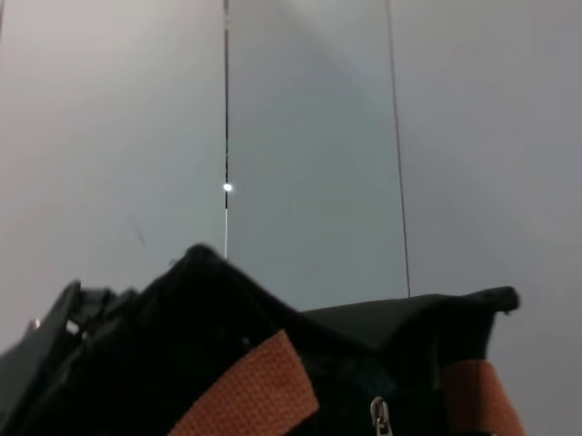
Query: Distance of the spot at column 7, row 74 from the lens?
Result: 72.4 centimetres.
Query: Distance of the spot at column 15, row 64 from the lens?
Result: 72.7 centimetres.
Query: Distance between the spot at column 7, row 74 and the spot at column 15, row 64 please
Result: 1.5 centimetres.
